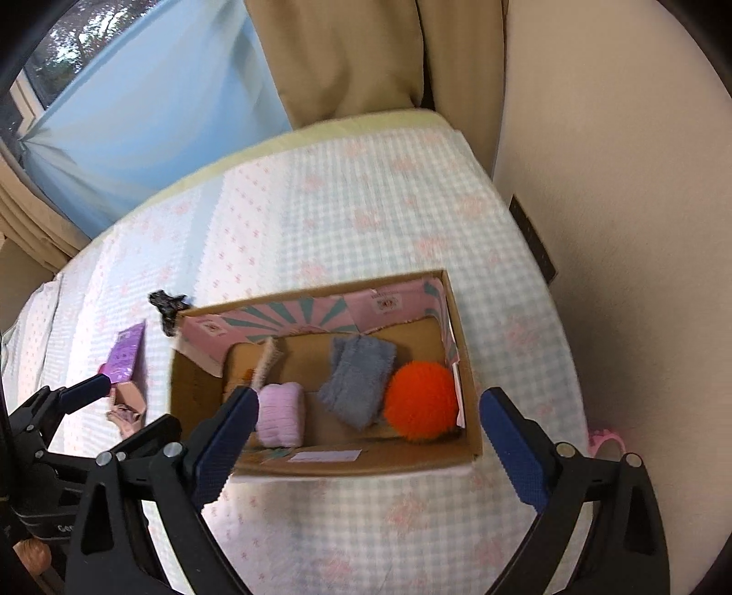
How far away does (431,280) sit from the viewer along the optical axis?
0.813 feet

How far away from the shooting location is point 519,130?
1.526ft

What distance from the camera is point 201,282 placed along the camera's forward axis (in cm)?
43.4

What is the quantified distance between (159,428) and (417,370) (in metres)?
0.200

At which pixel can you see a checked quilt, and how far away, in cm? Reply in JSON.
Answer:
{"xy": [366, 192], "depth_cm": 43.5}

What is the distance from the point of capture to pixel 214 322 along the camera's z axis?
29.5 centimetres

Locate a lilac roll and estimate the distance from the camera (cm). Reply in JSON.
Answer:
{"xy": [280, 414], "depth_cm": 27.4}

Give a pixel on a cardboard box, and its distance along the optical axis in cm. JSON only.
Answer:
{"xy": [466, 366], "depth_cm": 20.1}

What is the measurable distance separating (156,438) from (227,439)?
2.54 inches

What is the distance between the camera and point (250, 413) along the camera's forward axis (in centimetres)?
10.1

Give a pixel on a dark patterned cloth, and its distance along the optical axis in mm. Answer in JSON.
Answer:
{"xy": [167, 304], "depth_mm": 393}

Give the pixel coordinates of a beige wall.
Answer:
(617, 182)

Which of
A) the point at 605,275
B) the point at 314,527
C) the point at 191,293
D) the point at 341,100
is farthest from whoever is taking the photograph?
the point at 341,100

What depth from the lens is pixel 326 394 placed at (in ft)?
0.858

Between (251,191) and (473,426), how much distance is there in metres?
0.559

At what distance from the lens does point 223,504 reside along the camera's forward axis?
27.4cm

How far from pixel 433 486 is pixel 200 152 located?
3.706ft

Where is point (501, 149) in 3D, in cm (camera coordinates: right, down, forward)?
(35.6, -42.7, 58.6)

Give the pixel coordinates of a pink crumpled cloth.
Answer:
[130,423]

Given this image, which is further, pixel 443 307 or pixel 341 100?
pixel 341 100

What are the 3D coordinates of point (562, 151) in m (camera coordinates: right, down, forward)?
(0.357, -0.292, 0.355)

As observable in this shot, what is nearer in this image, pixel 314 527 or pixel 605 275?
pixel 314 527

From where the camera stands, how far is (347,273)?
377mm
